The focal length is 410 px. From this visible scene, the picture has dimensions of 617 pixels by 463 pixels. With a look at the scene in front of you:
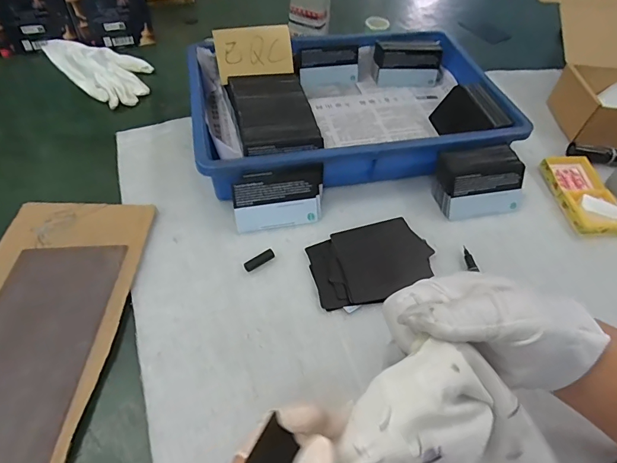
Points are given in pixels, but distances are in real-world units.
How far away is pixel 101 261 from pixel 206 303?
109 millimetres

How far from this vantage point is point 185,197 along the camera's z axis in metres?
0.45

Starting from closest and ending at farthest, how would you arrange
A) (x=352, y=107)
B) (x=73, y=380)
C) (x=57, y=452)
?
(x=57, y=452) < (x=73, y=380) < (x=352, y=107)

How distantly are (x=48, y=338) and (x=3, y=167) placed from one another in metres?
0.24

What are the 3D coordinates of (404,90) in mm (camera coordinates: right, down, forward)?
(139, -203, 596)

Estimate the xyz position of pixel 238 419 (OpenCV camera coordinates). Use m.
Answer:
(-0.053, 0.143, 0.316)

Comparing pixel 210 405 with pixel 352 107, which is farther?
pixel 352 107

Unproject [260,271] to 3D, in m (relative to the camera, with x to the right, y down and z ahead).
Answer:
(-0.047, 0.039, 0.400)

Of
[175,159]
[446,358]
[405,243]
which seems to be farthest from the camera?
[175,159]

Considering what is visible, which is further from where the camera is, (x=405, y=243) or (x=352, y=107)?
(x=352, y=107)

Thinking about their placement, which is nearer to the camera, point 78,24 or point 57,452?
point 57,452

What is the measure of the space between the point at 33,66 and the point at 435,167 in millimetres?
571

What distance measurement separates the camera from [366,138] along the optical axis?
1.718 feet

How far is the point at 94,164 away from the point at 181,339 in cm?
25.4

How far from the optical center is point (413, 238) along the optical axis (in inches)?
16.84

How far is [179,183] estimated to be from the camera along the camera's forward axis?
46.2cm

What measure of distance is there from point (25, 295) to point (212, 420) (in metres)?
0.20

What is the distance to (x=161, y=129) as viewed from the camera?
1.696 feet

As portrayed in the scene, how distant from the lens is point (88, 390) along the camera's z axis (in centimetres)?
31.9

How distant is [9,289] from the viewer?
36.7 cm

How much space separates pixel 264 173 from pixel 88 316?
0.20 metres

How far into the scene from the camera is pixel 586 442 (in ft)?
1.03

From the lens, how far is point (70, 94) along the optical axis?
55.6 centimetres
